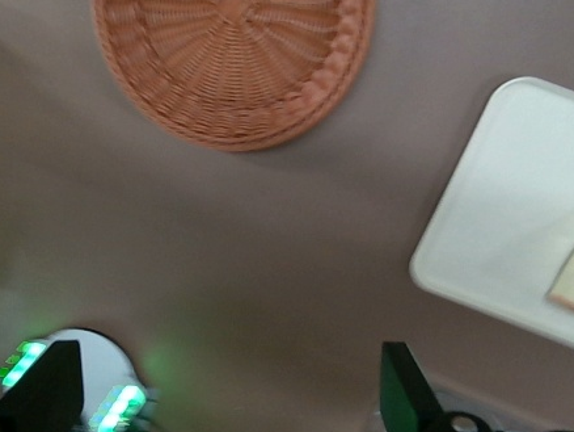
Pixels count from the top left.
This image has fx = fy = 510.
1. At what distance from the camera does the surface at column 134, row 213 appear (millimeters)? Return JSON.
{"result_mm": 658}
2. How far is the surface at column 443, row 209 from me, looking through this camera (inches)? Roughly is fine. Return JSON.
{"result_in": 23}
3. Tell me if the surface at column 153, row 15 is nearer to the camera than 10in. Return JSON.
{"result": false}
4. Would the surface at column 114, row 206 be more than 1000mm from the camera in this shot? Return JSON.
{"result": false}
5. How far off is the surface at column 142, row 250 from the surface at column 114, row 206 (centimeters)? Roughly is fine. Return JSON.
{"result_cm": 7}
